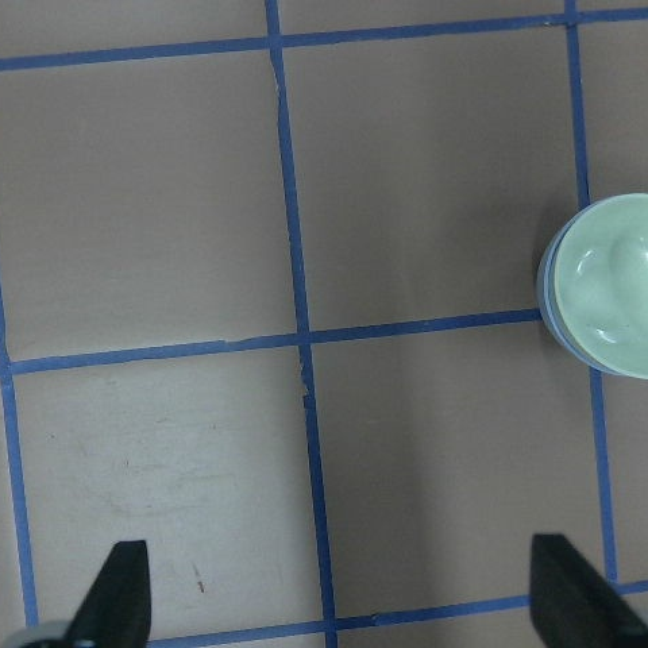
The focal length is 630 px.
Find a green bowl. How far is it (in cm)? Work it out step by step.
Position in the image: (629, 280)
Edge pixels: (630, 195), (630, 375)
Span in pixels = 375 − 195 = 180 px
Real span ≈ 13.4 cm
Distance from the camera = focal length × real span ÷ span in pixels = 630 × 13.4 ÷ 180 = 46.9 cm
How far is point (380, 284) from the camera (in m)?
0.510
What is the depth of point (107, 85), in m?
0.495
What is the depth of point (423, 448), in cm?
51.6
